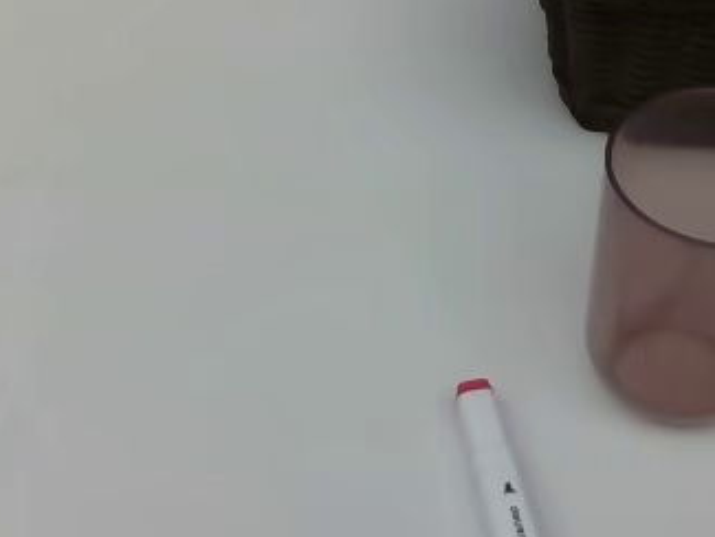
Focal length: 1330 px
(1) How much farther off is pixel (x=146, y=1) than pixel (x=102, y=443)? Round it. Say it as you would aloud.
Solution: fourteen centimetres
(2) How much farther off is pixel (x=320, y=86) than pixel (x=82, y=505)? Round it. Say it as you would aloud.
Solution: twelve centimetres
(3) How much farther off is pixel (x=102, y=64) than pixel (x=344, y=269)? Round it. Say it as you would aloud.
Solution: seven centimetres
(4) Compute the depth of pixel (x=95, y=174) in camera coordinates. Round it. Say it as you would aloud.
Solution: forty-eight centimetres
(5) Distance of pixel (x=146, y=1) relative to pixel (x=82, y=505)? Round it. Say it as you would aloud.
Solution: twenty-four centimetres
